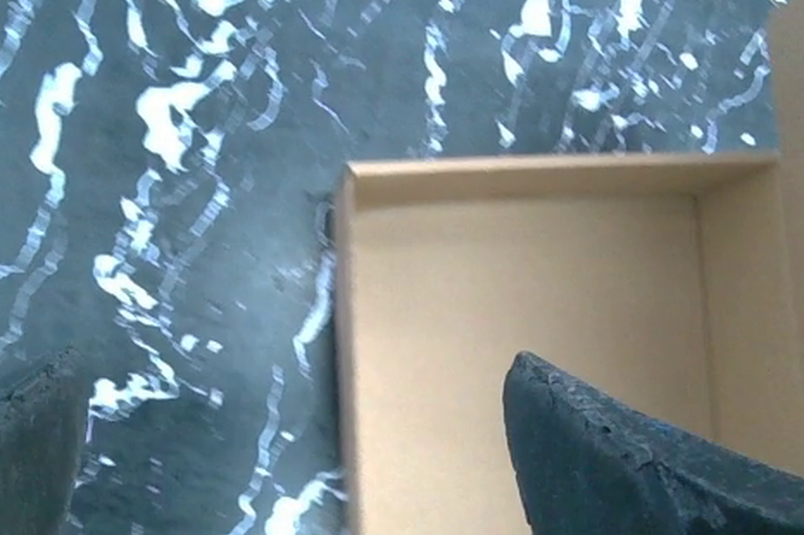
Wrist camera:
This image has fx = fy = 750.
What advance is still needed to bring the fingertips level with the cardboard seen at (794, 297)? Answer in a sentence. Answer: The cardboard seen at (794, 297) lies ahead of the gripper tips, along the gripper axis, by 9.9cm.
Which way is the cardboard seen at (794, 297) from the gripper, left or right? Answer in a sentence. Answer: Compared with the jaws, the cardboard seen at (794, 297) is off to the right.
